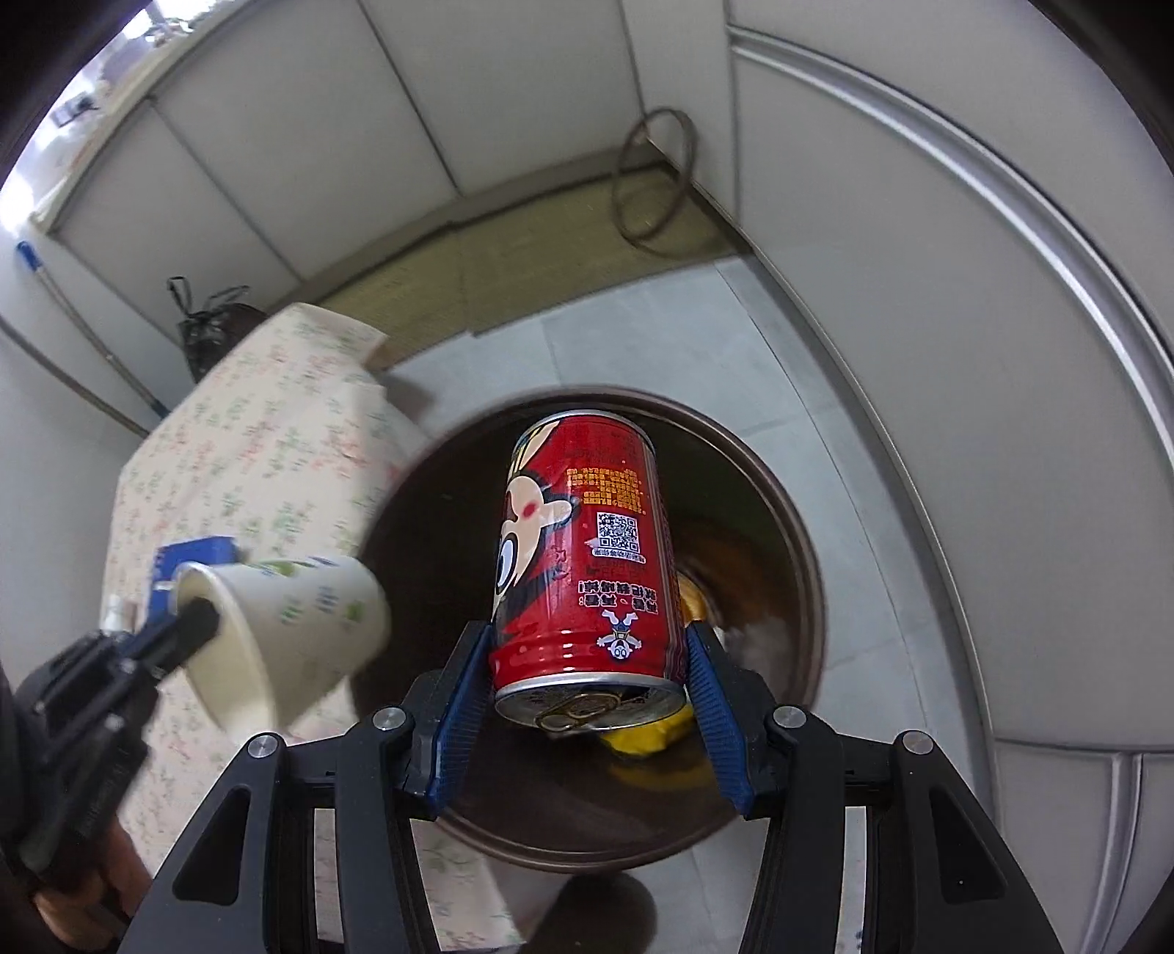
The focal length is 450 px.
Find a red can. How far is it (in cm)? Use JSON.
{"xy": [588, 650], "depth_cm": 9.5}
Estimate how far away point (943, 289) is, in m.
0.227
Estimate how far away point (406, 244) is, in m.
0.790
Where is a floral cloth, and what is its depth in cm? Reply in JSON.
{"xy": [283, 455], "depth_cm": 33.2}
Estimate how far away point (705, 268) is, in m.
0.634
